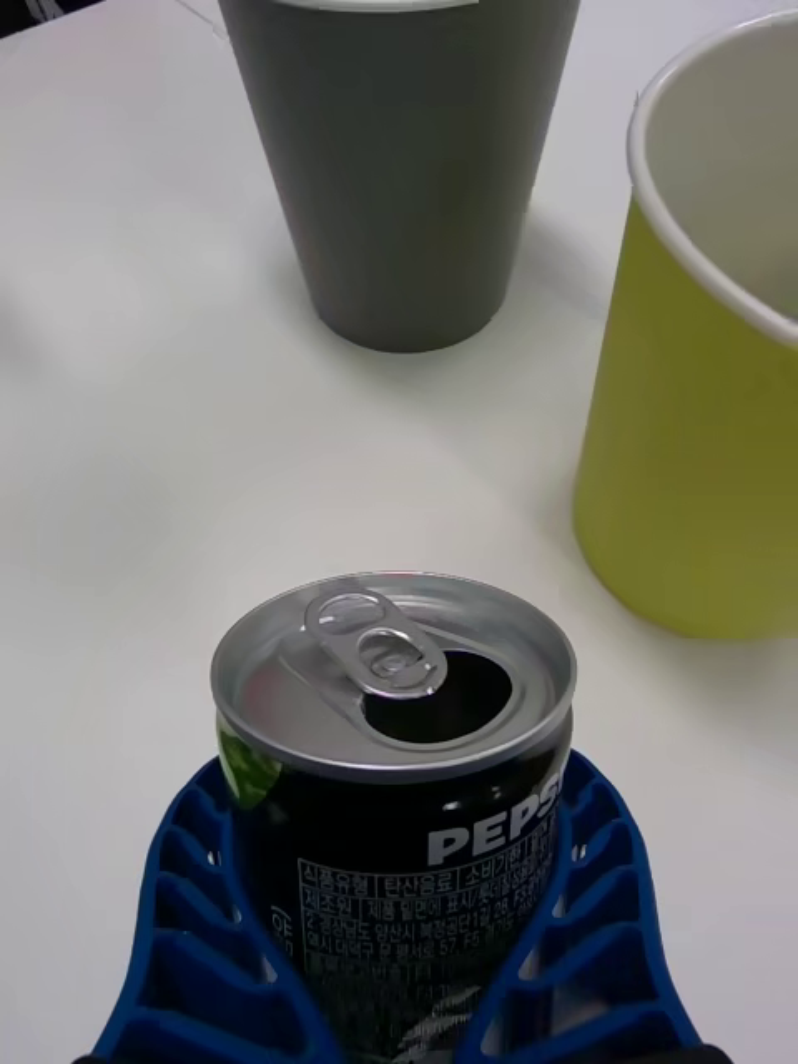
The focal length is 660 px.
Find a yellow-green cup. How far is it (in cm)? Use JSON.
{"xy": [700, 451], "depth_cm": 23.6}
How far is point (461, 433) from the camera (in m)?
0.438
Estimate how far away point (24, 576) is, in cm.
38.6
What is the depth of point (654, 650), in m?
0.362
